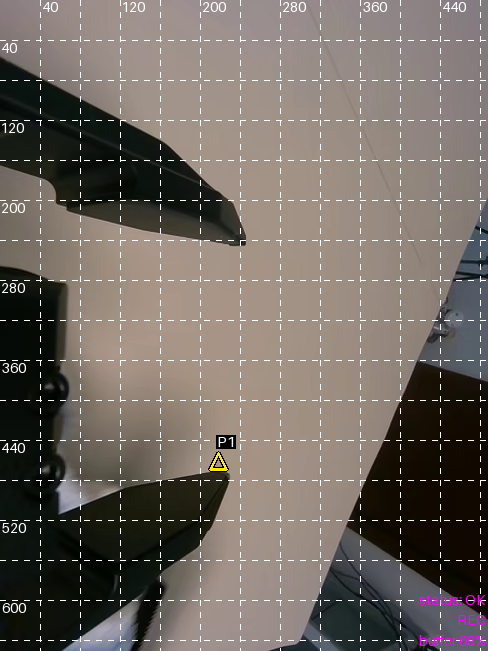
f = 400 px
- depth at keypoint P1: 38.2cm.
